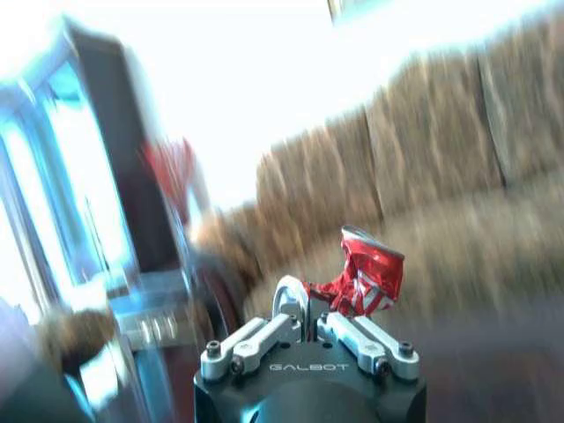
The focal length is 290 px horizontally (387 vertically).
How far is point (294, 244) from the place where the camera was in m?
1.45

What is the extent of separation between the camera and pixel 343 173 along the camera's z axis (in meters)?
1.58

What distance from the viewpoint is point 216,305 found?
136.7 cm

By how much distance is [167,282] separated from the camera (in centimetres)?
174.8

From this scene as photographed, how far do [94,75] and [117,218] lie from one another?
2.816 feet

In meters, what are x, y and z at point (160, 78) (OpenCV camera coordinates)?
(-1.051, -0.872, 2.425)

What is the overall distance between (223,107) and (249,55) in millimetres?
362

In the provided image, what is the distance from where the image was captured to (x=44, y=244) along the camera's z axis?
2.82 meters

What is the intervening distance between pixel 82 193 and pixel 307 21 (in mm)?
2159

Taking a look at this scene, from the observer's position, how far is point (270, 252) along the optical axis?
4.453 ft

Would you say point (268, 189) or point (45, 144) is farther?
point (45, 144)

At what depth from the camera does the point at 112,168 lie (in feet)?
7.38

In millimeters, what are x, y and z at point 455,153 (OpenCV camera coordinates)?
(795, -217, 1332)

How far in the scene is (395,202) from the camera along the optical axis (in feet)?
4.77

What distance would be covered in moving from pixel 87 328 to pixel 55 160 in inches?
82.79

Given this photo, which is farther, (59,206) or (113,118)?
(59,206)
